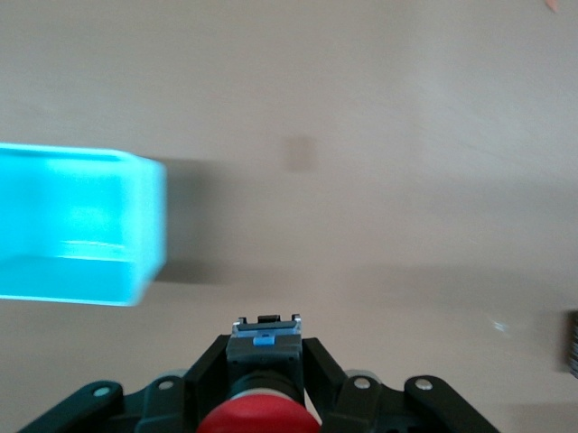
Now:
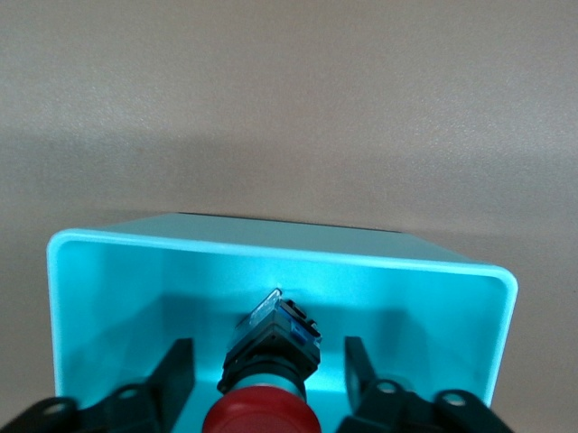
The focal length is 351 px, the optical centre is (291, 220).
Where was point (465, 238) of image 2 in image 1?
[188, 160]
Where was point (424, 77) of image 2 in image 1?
[150, 66]
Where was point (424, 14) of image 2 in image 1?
[144, 31]
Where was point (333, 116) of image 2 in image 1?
[102, 90]
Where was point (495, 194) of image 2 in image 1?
[201, 133]
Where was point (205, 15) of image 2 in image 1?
[21, 34]
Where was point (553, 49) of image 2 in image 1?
[219, 48]
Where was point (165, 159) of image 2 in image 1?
[8, 117]
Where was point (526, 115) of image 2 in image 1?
[211, 86]
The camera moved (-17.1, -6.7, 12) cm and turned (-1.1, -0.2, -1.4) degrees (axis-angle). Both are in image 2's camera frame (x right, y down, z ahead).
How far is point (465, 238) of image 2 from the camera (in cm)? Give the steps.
Same point in image 1: (188, 160)
Lens distortion: small
With the camera's turn undone = (188, 160) rotated by (1.1, 0.2, 1.4) degrees = (191, 151)
Parallax in x = 191 - 465 = -274 px
Pixels from centre = 191 - 291 = -100 px
Depth = (focal length * move right - pixels from centre * move ahead) / parallax = (351 * (-17.1) - (-100) * 12) / (-274) = (-6002.1 - (-1200)) / (-274) = -4802.1 / (-274) = 17.5 cm
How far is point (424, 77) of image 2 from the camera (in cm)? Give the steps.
Same point in image 1: (150, 66)
Lens distortion: small
With the camera's turn undone = (150, 66) rotated by (1.1, 0.2, 1.4) degrees = (154, 55)
Parallax in x = 154 - 424 = -270 px
Pixels from centre = 154 - 291 = -137 px
Depth = (focal length * move right - pixels from centre * move ahead) / parallax = (351 * (-17.1) - (-137) * 12) / (-270) = (-6002.1 - (-1644)) / (-270) = -4358.1 / (-270) = 16.1 cm
